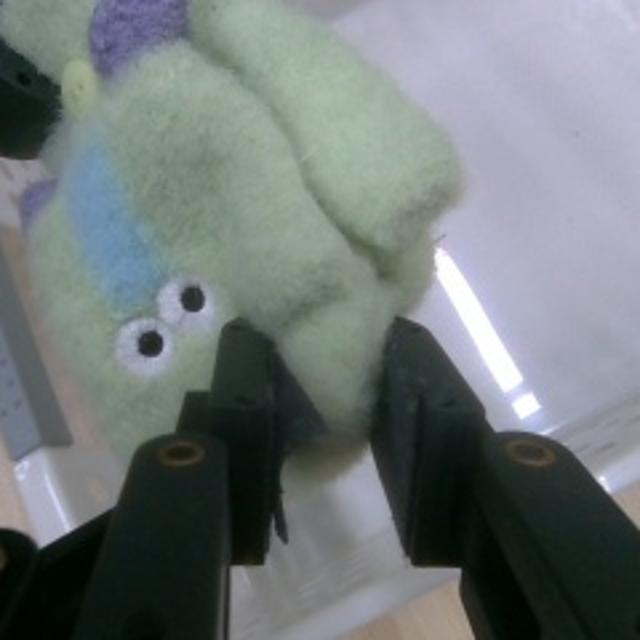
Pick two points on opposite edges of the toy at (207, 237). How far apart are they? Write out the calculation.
Real span ≈ 6.4 cm
Opposite edges: (28, 237), (428, 237)
Span in the image = 428 - 28 = 400 px
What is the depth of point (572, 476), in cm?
6.4
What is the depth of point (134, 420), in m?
0.094
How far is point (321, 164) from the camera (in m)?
0.082
